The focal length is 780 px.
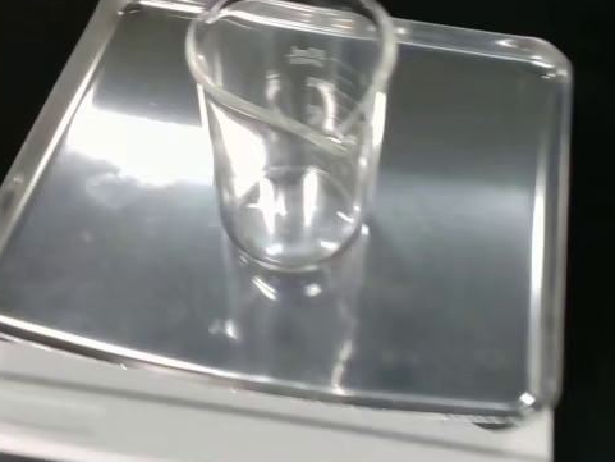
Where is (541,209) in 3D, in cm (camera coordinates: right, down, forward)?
(8.0, -0.7, 26.5)

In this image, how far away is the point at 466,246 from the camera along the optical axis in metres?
0.260

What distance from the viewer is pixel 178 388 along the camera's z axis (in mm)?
249

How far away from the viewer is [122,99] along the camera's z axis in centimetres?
29.3

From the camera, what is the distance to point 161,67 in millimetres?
302

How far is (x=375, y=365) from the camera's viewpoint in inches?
9.29

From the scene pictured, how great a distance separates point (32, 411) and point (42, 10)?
182 millimetres

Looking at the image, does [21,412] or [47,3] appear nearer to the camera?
[21,412]

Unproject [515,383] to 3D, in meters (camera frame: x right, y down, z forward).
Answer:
(0.062, 0.046, 0.232)

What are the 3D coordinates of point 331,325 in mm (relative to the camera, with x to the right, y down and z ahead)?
(8, 30, 244)

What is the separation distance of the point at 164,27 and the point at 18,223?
0.334ft

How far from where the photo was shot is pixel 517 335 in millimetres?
241

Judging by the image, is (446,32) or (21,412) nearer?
(21,412)

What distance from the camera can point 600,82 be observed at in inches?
13.35

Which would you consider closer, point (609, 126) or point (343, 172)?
point (343, 172)

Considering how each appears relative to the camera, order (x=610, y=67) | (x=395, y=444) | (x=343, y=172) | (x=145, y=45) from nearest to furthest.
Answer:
(x=395, y=444) < (x=343, y=172) < (x=145, y=45) < (x=610, y=67)

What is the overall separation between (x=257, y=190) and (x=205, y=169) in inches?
0.83

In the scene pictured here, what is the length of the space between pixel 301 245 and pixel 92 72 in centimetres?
10.9

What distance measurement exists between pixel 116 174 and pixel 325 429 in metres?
0.113

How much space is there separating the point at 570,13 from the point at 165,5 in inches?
7.17

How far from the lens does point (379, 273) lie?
25.4cm

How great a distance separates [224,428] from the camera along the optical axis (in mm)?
242

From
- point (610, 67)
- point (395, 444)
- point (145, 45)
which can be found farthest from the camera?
point (610, 67)
